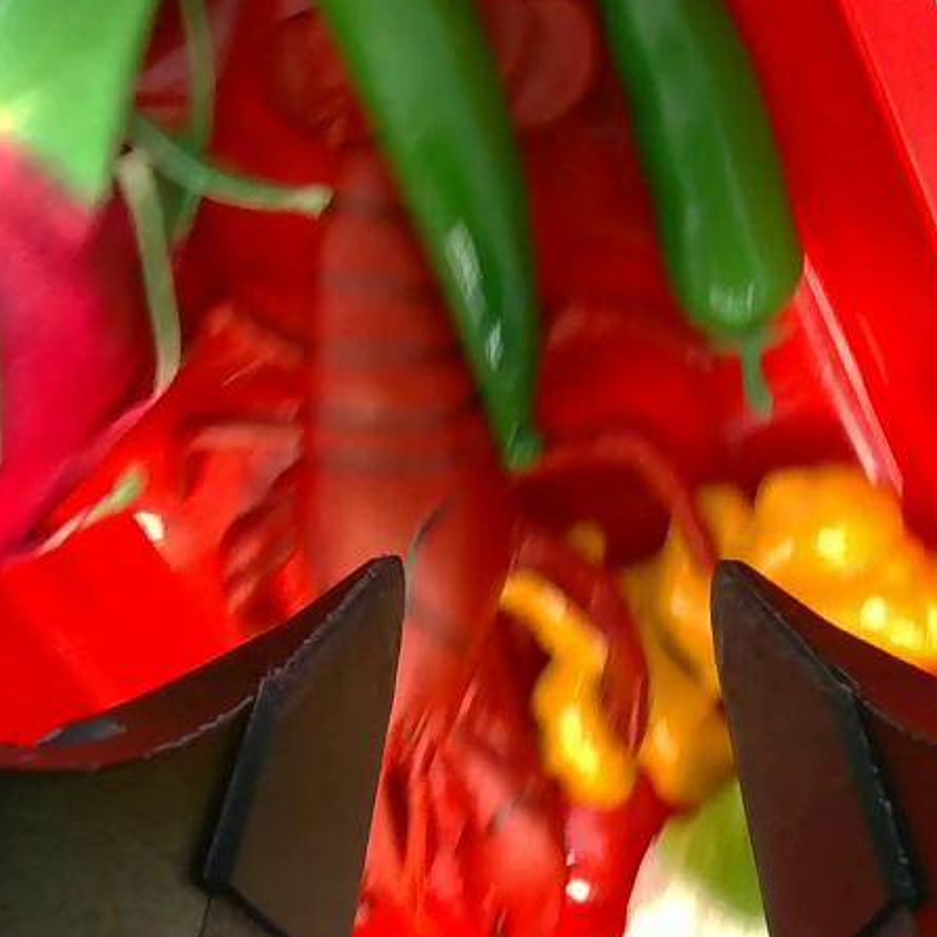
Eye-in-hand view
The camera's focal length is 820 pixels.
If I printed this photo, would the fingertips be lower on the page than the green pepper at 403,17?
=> yes
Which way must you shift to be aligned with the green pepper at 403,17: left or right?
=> left
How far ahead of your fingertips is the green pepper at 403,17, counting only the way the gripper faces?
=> 82 mm
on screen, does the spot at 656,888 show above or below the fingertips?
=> below
